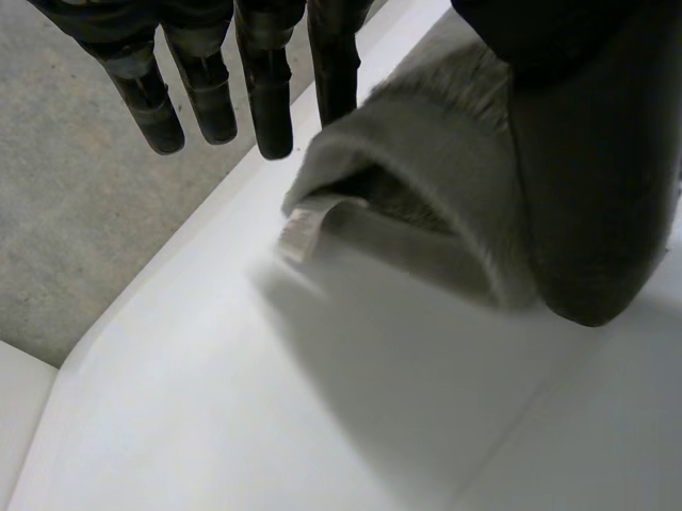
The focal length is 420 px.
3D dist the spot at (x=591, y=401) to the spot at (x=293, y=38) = 60.6cm
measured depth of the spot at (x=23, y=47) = 45.6cm
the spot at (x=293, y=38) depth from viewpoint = 57.7cm
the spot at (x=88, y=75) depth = 48.6cm
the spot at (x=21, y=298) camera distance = 50.9cm
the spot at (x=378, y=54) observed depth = 46.9cm
